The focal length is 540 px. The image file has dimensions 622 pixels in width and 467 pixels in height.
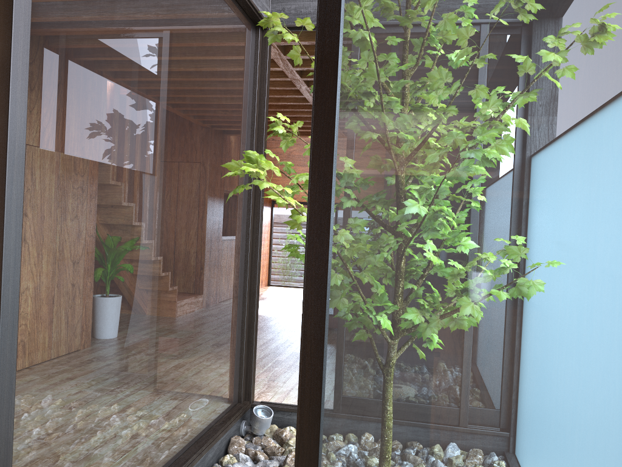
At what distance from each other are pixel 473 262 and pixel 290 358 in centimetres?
359

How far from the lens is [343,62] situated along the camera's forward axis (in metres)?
1.09

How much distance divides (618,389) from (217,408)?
2297mm

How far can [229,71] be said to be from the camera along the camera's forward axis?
2.81 metres

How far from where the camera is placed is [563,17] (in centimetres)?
101

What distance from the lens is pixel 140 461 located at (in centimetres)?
209

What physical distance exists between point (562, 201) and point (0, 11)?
1.30 meters

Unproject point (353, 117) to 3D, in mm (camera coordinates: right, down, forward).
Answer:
(68, -238, 1081)

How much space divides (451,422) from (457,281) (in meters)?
0.28

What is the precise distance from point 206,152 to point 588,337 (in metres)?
1.97

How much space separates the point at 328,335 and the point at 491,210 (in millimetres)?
405

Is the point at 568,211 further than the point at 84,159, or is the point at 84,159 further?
the point at 84,159

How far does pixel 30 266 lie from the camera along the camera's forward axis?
145cm

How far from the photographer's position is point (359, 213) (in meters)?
1.08

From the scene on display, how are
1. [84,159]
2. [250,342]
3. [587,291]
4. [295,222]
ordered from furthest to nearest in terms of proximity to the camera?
[250,342] > [295,222] > [84,159] > [587,291]

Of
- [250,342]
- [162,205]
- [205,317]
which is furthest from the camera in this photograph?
[250,342]

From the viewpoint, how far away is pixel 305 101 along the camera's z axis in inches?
206

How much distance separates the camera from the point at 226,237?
2.91m

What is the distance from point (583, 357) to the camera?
1005mm

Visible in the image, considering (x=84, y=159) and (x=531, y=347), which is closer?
(x=531, y=347)

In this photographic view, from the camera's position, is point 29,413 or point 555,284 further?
point 29,413

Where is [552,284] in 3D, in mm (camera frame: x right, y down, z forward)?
(438, 90, 1014)

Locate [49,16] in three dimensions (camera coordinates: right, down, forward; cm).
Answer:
(-74, -60, 147)
